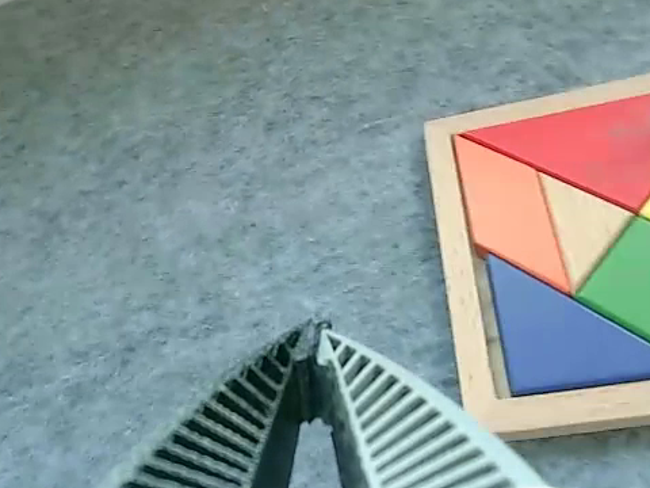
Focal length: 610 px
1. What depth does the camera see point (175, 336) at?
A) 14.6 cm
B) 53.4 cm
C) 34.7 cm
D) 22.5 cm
D) 22.5 cm
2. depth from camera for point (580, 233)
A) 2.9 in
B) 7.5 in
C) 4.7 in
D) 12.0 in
B) 7.5 in
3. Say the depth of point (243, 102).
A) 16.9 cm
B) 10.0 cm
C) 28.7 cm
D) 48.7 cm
C) 28.7 cm
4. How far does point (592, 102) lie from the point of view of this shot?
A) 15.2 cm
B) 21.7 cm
B) 21.7 cm
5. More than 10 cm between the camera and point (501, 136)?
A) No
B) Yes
B) Yes
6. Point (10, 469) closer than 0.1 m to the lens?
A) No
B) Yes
A) No
